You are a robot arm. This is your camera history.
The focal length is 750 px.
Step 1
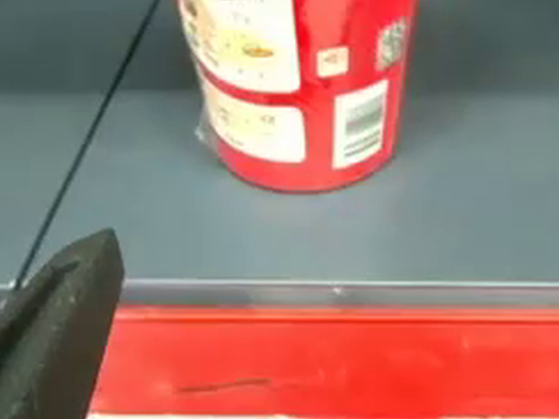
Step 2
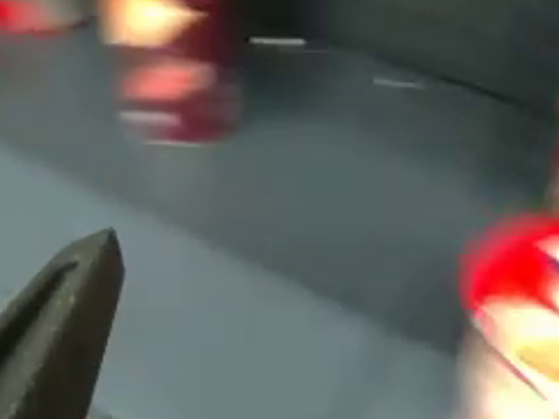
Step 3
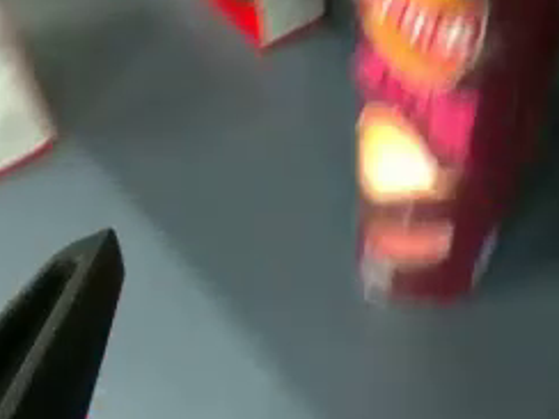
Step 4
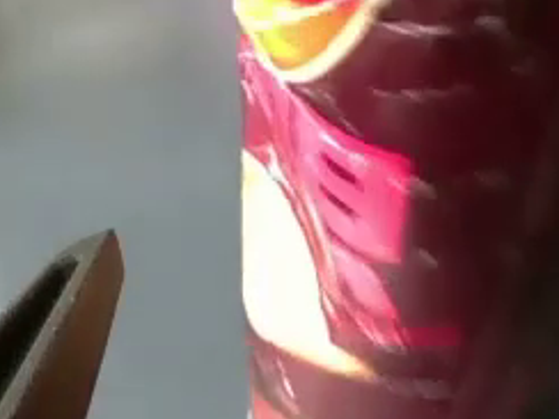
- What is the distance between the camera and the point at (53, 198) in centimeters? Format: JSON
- {"answer_cm": 25.6}
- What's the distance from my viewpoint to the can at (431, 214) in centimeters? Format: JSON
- {"answer_cm": 8.7}
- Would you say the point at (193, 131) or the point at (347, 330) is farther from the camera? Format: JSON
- {"answer": "point at (193, 131)"}
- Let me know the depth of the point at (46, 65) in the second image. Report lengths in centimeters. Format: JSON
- {"answer_cm": 55.5}
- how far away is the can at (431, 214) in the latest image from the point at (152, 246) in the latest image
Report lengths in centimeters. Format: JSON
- {"answer_cm": 16.8}
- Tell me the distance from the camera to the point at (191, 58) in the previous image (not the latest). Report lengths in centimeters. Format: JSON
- {"answer_cm": 44.0}
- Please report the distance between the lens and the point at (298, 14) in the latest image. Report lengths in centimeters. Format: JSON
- {"answer_cm": 7.7}
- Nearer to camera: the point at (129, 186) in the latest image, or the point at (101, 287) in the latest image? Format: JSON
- {"answer": "point at (101, 287) in the latest image"}
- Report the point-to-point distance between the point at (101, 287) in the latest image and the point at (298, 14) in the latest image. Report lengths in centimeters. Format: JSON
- {"answer_cm": 5.7}
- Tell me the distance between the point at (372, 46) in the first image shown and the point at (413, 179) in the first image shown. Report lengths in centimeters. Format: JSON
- {"answer_cm": 5.9}
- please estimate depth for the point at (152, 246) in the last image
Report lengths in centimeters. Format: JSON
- {"answer_cm": 24.4}
